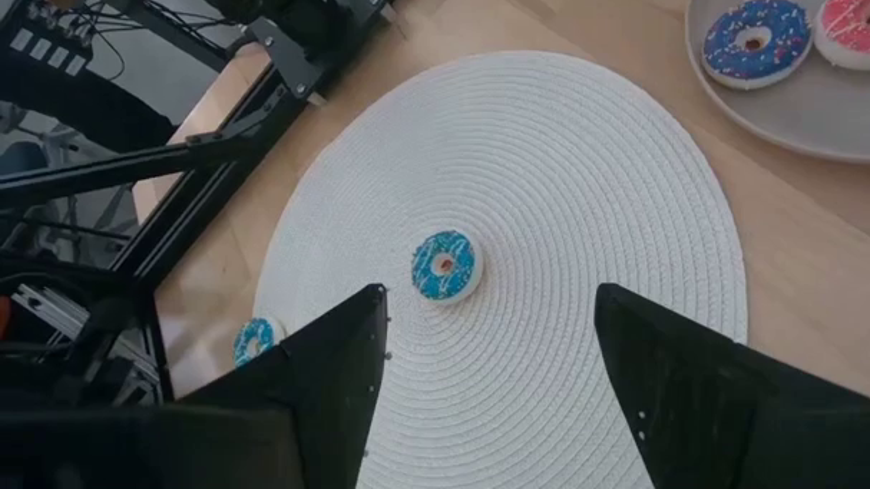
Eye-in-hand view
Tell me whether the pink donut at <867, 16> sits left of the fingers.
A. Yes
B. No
B
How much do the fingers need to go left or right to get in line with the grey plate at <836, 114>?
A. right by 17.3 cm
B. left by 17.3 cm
A
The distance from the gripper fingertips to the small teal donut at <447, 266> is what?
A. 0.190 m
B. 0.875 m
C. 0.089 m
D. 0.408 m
A
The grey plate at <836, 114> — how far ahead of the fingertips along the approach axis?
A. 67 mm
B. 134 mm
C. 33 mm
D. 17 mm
B
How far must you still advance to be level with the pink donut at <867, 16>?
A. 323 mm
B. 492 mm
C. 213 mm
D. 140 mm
D
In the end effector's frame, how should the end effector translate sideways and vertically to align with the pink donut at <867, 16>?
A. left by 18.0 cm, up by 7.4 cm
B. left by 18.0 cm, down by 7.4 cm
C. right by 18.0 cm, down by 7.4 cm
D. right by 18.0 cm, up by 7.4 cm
D
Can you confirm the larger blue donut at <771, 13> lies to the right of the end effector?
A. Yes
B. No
A
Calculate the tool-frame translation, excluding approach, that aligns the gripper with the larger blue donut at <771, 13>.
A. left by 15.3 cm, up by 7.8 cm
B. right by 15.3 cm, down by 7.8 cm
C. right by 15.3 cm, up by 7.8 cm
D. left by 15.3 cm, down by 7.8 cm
C
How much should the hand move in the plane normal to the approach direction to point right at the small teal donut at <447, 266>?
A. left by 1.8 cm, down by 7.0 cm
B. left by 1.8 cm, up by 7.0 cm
A
